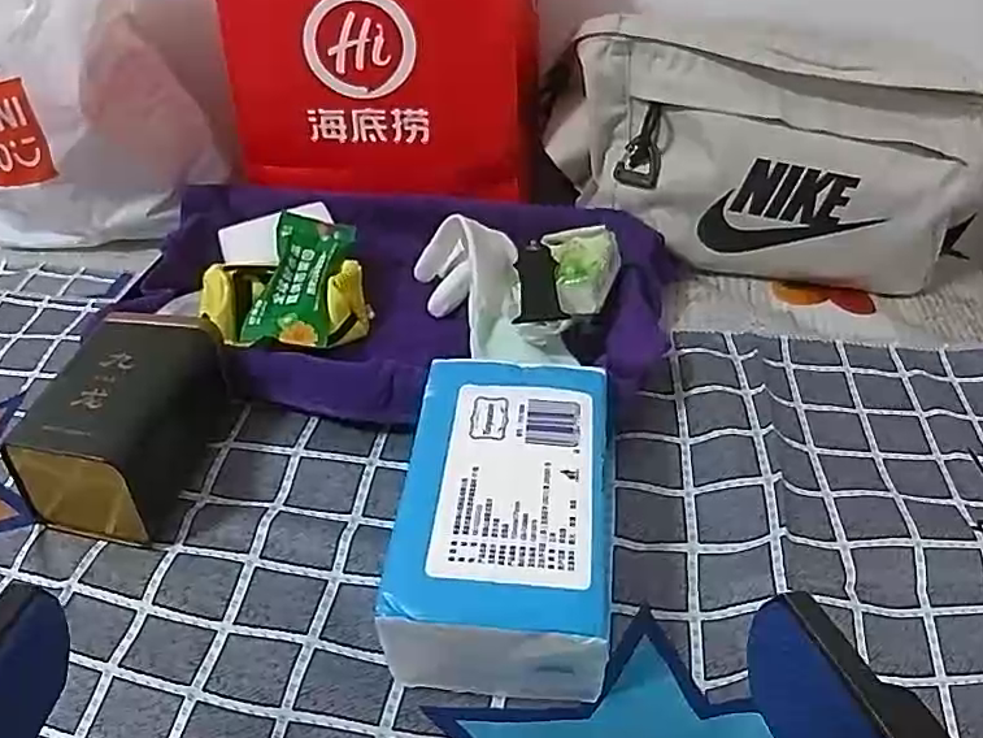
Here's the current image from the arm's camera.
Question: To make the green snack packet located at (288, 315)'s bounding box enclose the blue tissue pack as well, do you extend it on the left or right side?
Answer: right

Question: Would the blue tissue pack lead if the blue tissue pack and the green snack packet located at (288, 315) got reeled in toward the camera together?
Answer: yes

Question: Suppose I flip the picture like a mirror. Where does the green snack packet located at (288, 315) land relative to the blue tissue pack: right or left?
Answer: right

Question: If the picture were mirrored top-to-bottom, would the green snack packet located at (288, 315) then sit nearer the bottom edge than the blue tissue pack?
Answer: yes

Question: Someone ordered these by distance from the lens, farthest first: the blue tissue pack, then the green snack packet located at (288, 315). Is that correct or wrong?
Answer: wrong

